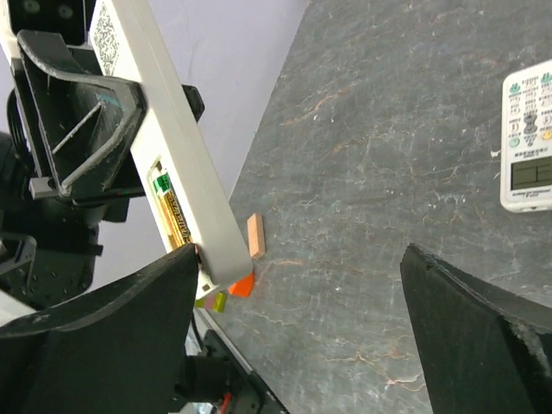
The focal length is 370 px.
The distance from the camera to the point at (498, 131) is 0.339 metres.
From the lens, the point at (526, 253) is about 0.287 metres away.
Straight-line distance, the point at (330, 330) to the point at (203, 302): 0.287 metres.
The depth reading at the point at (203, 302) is 0.651 metres.
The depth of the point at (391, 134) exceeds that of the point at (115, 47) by 0.275 metres.
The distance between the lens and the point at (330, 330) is 0.434 metres.
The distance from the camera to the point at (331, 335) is 0.430 metres.
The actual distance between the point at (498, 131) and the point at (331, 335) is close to 0.281 metres.
